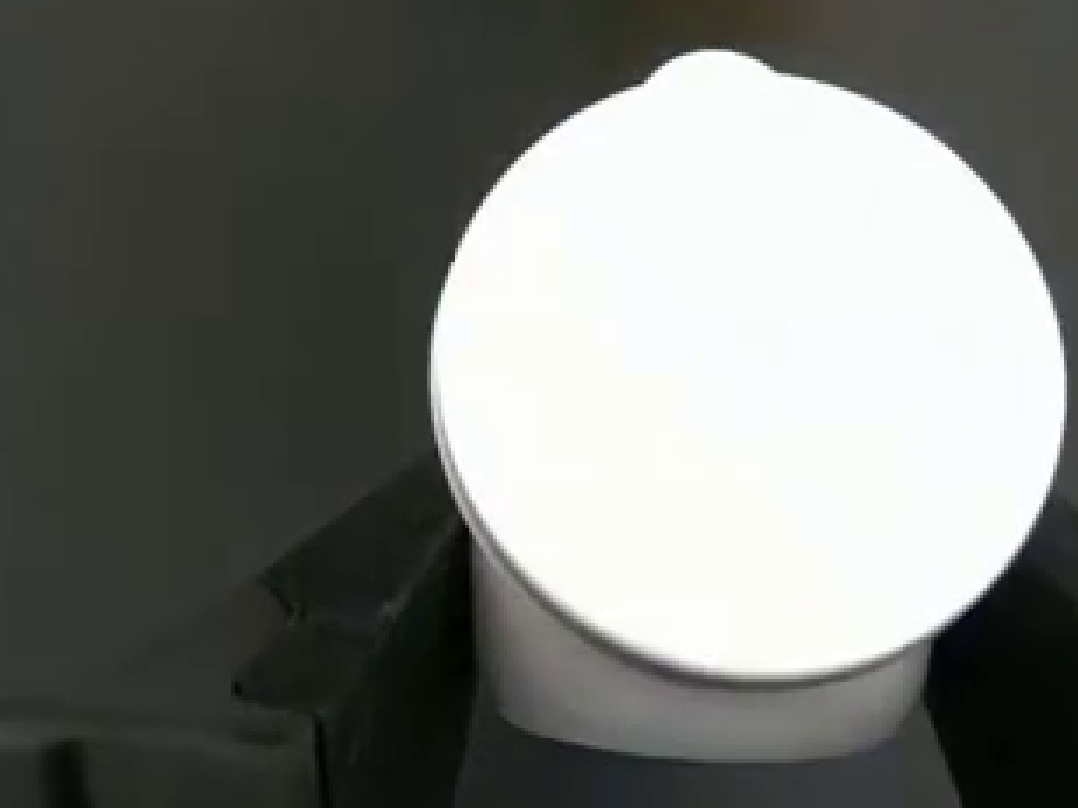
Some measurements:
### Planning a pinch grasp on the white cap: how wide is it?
4.1 cm

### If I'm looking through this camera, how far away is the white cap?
7.3 cm

